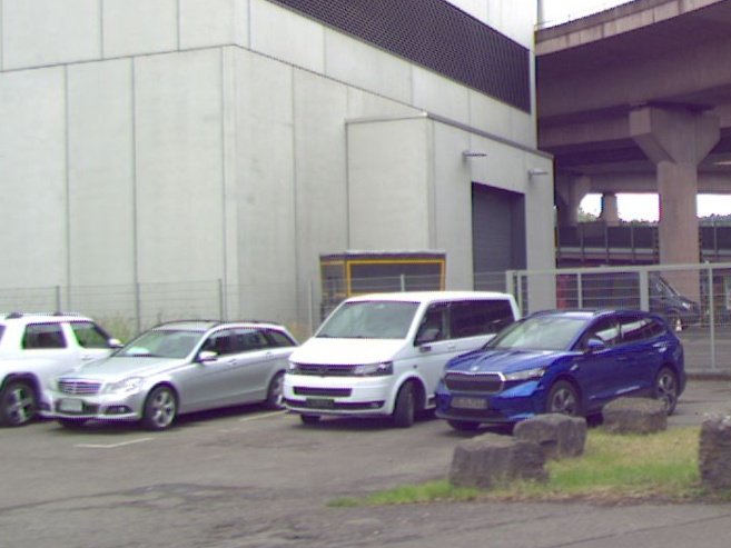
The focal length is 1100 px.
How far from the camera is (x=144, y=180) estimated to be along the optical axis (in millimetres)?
31312

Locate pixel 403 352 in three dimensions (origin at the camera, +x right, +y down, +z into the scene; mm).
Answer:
(582, 1086, 15946)

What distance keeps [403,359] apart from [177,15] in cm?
1768

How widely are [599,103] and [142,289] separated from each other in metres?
31.5

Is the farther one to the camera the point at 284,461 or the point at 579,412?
the point at 579,412

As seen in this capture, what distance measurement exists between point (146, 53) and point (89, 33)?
2005 mm

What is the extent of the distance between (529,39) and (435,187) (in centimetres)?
1798

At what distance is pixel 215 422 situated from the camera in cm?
1708

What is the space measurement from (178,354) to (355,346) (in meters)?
2.79

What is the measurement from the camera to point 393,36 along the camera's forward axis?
38.0 metres

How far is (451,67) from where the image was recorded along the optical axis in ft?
138

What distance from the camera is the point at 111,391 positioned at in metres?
16.2

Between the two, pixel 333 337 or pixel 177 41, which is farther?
pixel 177 41

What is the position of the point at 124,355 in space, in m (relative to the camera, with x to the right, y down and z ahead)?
(-3.43, 1.15, 17.22)

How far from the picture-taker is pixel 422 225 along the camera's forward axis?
33.6 metres

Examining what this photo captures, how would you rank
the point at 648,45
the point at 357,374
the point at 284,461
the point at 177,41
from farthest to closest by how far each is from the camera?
1. the point at 648,45
2. the point at 177,41
3. the point at 357,374
4. the point at 284,461

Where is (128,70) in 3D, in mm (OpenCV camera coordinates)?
(-6188, -5280, 31544)

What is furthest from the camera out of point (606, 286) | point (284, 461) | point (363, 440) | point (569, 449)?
point (606, 286)

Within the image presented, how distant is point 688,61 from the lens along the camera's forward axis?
48.9 meters

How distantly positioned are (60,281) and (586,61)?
3142 centimetres

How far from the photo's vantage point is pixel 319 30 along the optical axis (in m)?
33.8

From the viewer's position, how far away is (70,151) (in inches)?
1278

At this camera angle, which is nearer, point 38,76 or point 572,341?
point 572,341
